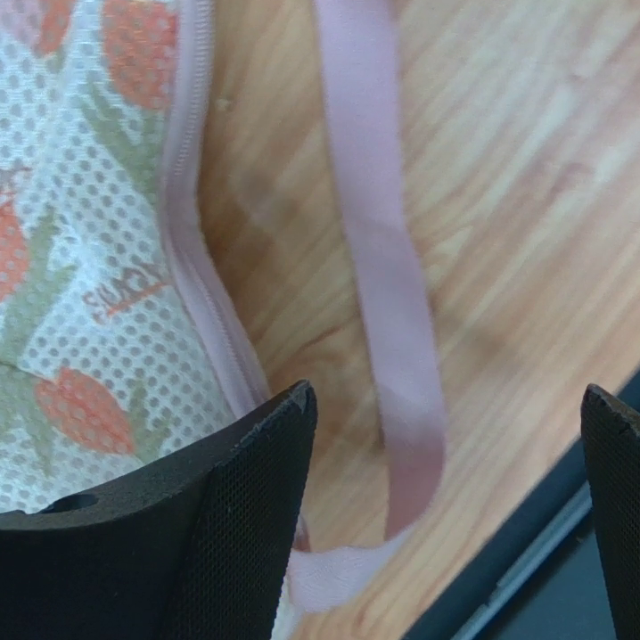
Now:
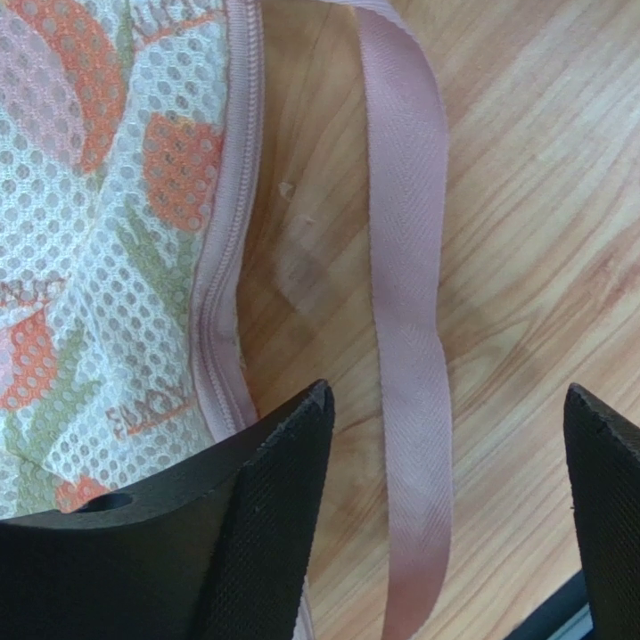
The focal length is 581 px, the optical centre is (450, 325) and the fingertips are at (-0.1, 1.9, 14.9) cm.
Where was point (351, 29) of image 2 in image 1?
out of view
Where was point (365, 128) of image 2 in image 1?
[315, 33]
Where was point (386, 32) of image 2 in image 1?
out of view
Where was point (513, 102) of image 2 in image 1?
[440, 6]
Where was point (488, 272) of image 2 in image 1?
[430, 178]
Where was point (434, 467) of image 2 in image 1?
[423, 379]
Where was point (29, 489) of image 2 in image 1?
[7, 390]
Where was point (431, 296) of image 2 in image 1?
[397, 204]
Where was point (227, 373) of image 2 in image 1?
[199, 259]
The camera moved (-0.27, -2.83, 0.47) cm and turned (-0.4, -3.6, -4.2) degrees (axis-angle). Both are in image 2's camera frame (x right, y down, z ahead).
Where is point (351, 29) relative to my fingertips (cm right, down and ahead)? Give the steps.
Same point in image 1: out of view, so can't triangulate
Depth by eye ≈ 14.1 cm
Right of the camera = (x - centre x) · depth / focal length = (351 - 450) · 14.1 / 581 = -2.4 cm
Down from the camera = (y - centre y) · depth / focal length = (29 - 325) · 14.1 / 581 = -7.2 cm
Offset = (right, down, depth) - fingertips = (-2.4, -7.2, 14.1) - (-0.1, 1.9, 14.9) = (-2.3, -9.1, -0.8) cm
Is that point where the fingertips would close? no
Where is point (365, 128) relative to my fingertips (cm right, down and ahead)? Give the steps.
Same point in image 1: (315, 33)
Lens distortion: small
Corrected for the turn = (315, 33) rotated by (0.4, 3.6, 4.2) degrees = (374, 24)
Shift in y = 24 - 128 = -104 px
Pixels from centre = 24 - 325 = -301 px
Depth = (focal length · move down - pixels from centre · move ahead) / shift = (581 · (-2.83) - (-301) · 0.47) / (-104) = (-1644.23 - (-141.47)) / (-104) = -1502.76 / (-104) = 14.4 cm
Right of the camera = (x - centre x) · depth / focal length = (365 - 450) · 14.4 / 581 = -2.1 cm
Down from the camera = (y - centre y) · depth / focal length = (128 - 325) · 14.4 / 581 = -4.9 cm
Offset = (right, down, depth) - fingertips = (-2.1, -4.9, 14.4) - (-0.1, 1.9, 14.9) = (-2.0, -6.8, -0.5) cm
Is that point where the fingertips would close? no
